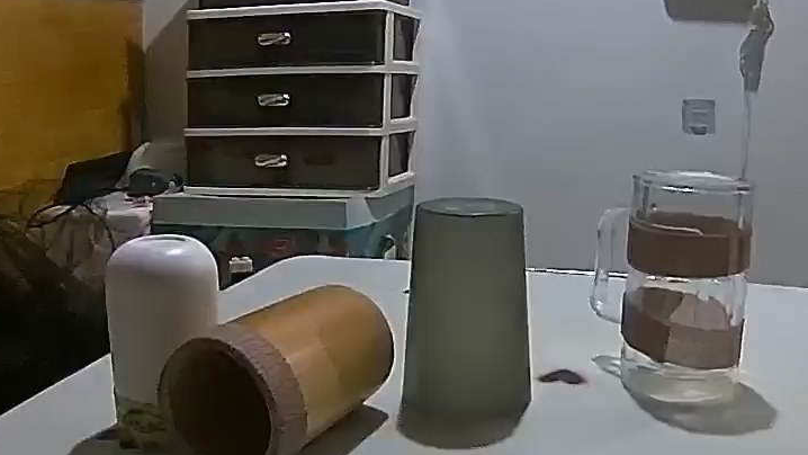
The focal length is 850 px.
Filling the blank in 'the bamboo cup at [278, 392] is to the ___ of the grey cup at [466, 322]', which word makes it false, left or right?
Right
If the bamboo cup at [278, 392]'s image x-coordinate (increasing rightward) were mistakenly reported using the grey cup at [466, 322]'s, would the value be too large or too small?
Too large
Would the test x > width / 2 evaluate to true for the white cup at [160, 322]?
No
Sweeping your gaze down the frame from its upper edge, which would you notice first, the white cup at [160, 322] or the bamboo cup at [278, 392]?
The white cup
